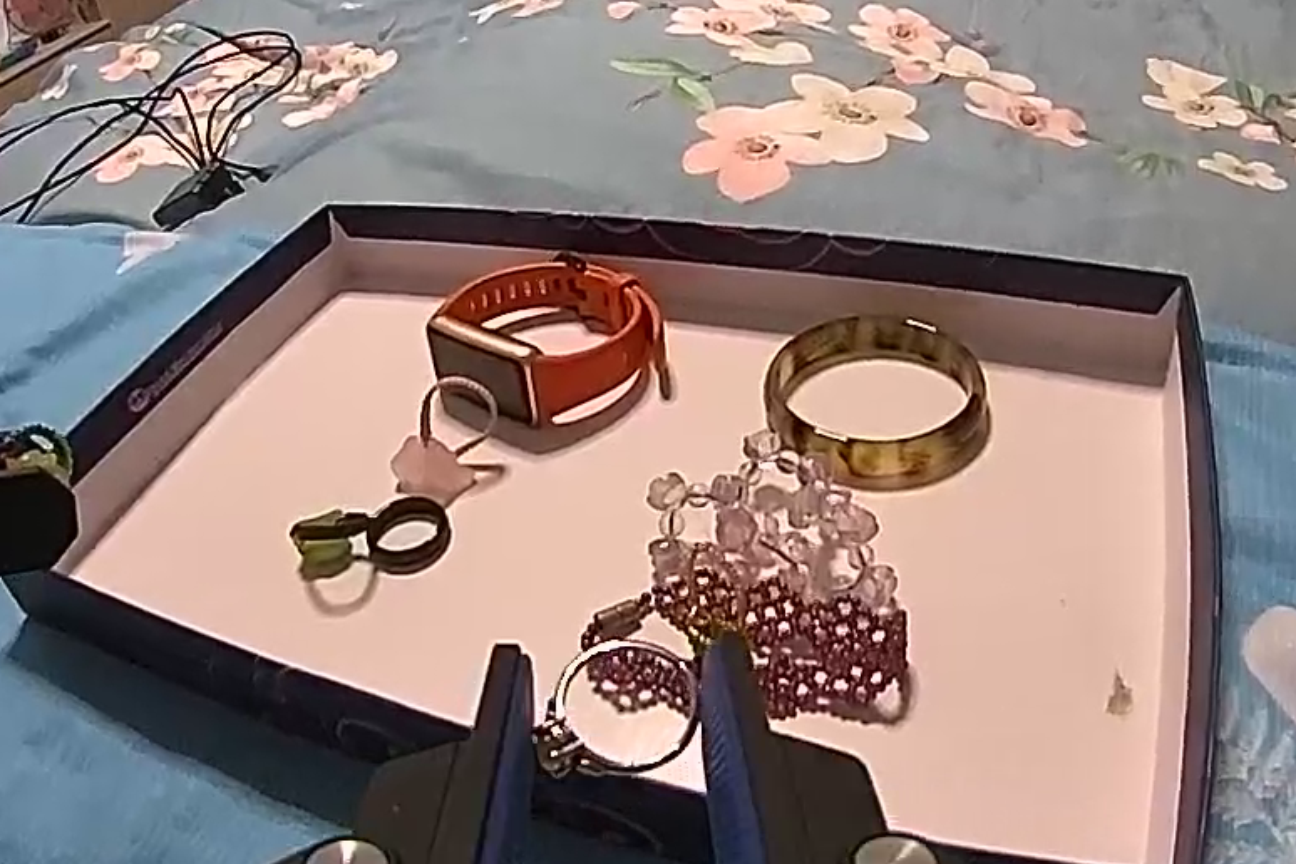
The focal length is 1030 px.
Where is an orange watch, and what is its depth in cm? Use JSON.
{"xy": [534, 385], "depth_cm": 28.7}
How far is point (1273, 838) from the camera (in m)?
0.16
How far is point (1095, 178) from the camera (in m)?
0.52
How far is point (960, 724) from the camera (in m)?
0.20
